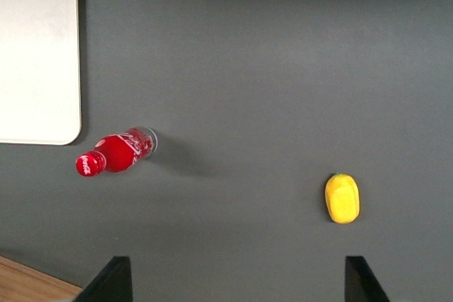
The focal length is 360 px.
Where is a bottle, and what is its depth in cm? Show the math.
Location: (117, 152)
Edges: (110, 135), (122, 170)
Apparent size = √((122 - 110)² + (170 - 135)²) = 37 px
Real size ≈ 4.9 cm
Depth = focal length × real size / apparent size = 360 × 4.9 / 37 = 47.7 cm
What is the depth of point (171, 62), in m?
0.58
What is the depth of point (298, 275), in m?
0.62
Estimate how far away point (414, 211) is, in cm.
60.4
